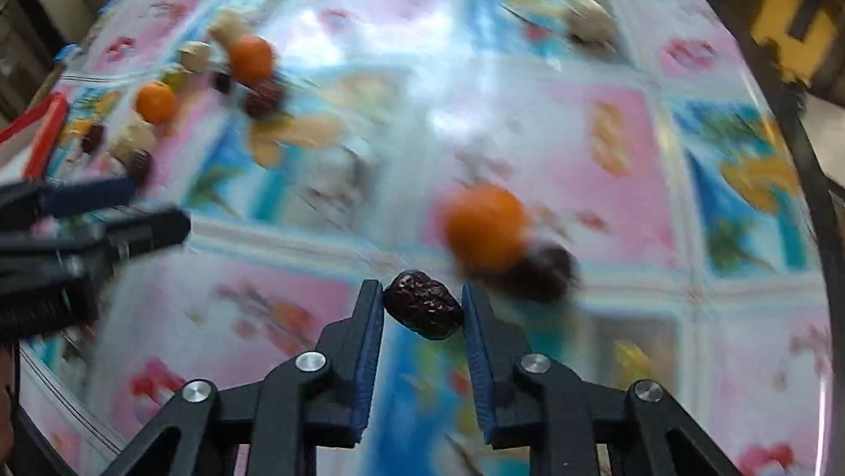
Check whether the tangerine at pixel (484, 223) measures more than 0.8 in from side to side. -> Yes.
How far apart are the tangerine at pixel (484, 223) and the dark round fruit at pixel (416, 301) in real space, point to point? Tell me briefly. -> approx 1.8 in
What's the depth to the dark round fruit at pixel (416, 301)? Tell me briefly. -> Depth: 4.5 in.
